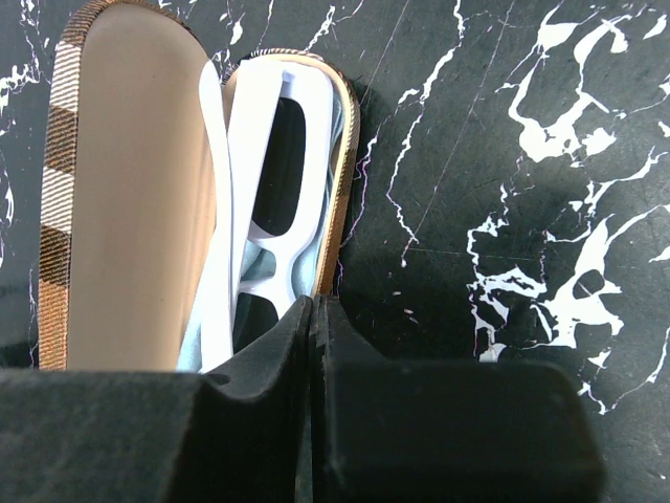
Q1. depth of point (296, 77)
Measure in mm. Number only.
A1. 134

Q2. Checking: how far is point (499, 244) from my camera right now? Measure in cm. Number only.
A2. 13.3

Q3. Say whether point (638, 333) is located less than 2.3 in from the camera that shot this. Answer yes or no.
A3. No.

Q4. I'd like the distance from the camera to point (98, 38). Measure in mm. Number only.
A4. 109

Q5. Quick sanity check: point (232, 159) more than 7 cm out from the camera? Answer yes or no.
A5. Yes.

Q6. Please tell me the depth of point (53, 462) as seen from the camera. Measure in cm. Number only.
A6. 2.9

